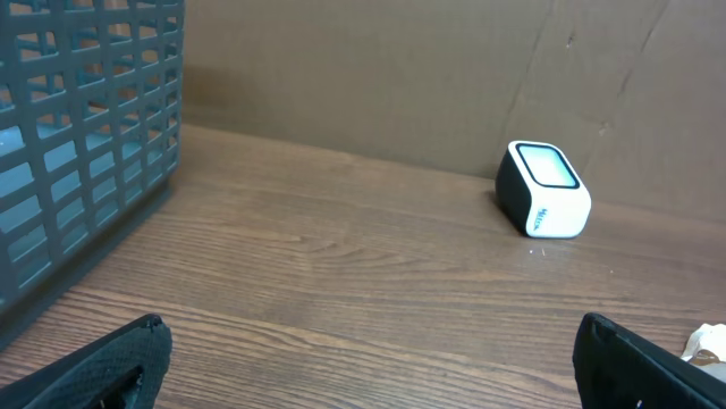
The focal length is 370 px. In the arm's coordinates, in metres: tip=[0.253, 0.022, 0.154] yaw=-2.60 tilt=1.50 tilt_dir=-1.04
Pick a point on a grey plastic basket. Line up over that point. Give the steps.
Grey plastic basket: pixel (92, 52)
Spot straight below the gripper: below the picture
Error right in the picture: about -0.188 m
Error up in the picture: about 0.197 m
Picture right, in the arm's axes = (cos(yaw), sin(yaw)) = (cos(-2.60), sin(-2.60)) = (-0.857, -0.516)
Picture up, in the arm's axes = (-sin(yaw), cos(yaw)) = (0.516, -0.857)
Move = error right * picture right + error up * picture up = -0.188 * (-0.857, -0.516) + 0.197 * (0.516, -0.857) = (0.263, -0.072) m
Goal = tip + move = (0.253, 0.022) + (0.263, -0.072) = (0.516, -0.050) m
Length of the move = sqrt(0.263^2 + (-0.072)^2) = 0.273 m
Lined up to begin with (within 0.02 m)? 0.273 >= 0.02, so no
